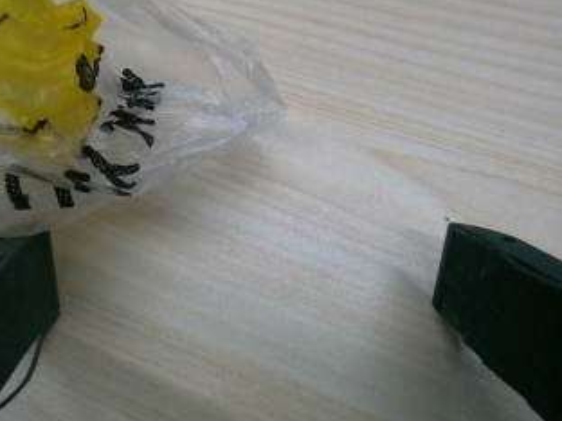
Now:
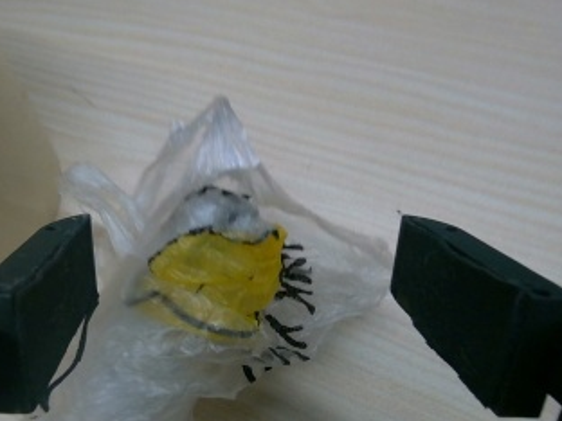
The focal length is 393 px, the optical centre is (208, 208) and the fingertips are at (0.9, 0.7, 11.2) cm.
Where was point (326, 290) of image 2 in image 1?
[177, 123]
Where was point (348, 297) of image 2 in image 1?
[212, 141]
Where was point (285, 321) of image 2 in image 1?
[111, 157]
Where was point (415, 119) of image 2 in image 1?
out of view
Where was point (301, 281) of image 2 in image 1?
[139, 107]
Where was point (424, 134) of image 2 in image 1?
out of view
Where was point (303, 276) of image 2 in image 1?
[144, 100]
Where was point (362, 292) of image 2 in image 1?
[236, 140]
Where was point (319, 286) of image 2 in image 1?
[165, 116]
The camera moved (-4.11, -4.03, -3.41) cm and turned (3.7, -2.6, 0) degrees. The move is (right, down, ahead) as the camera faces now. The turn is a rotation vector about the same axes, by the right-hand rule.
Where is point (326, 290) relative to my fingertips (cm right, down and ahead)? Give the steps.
In image 1: (177, 123)
Lens distortion: small
Corrected for the turn = (177, 123) rotated by (-3.7, 2.6, 0) degrees = (195, 149)
Parallax in y = 149 − 290 = -141 px
Pixels from centre = 149 − 208 = -59 px
Depth = (focal length × move down − pixels from centre × move ahead) / parallax = (393 × (-4.03) − (-59) × (-3.41)) / (-141) = (-1583.79 − 201.19) / (-141) = -1784.98 / (-141) = 12.7 cm
Right of the camera = (x − centre x) × depth / focal length = (326 − 208) × 12.7 / 393 = 3.8 cm
Down from the camera = (y − centre y) × depth / focal length = (290 − 208) × 12.7 / 393 = 2.6 cm
Offset = (right, down, depth) − fingertips = (3.8, 2.6, 12.7) − (0.9, 0.7, 11.2) = (2.9, 1.9, 1.5) cm
If I closed now, would that point be between the fingertips? no
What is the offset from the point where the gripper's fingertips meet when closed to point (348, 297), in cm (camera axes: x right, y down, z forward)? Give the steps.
In image 1: (212, 141)
Lens distortion: small
Corrected for the turn = (212, 141) rotated by (-3.7, 2.6, 0) degrees = (230, 167)
Parallax in y = 167 − 297 = -130 px
Pixels from centre = 167 − 208 = -41 px
Depth = (focal length × move down − pixels from centre × move ahead) / parallax = (393 × (-4.03) − (-41) × (-3.41)) / (-130) = (-1583.79 − 139.81) / (-130) = -1723.6 / (-130) = 13.3 cm
Right of the camera = (x − centre x) × depth / focal length = (348 − 208) × 13.3 / 393 = 4.7 cm
Down from the camera = (y − centre y) × depth / focal length = (297 − 208) × 13.3 / 393 = 3.0 cm
Offset = (right, down, depth) − fingertips = (4.7, 3.0, 13.3) − (0.9, 0.7, 11.2) = (3.8, 2.3, 2.1) cm
If I closed now, would that point be between the fingertips? no
